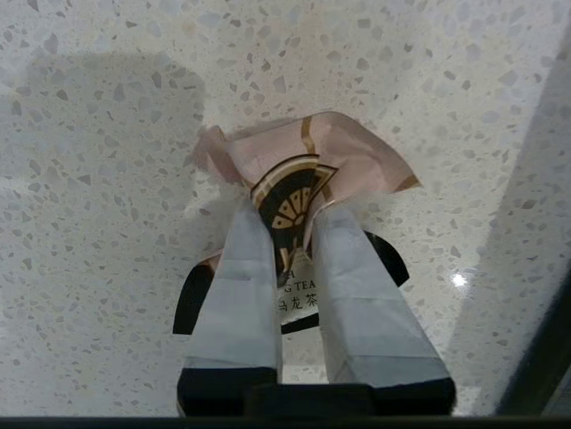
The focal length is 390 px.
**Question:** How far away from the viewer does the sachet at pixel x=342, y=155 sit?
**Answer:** 123 millimeters

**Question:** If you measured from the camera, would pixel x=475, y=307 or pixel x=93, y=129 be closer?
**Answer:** pixel x=93, y=129

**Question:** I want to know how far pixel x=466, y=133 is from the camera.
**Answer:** 126 millimeters

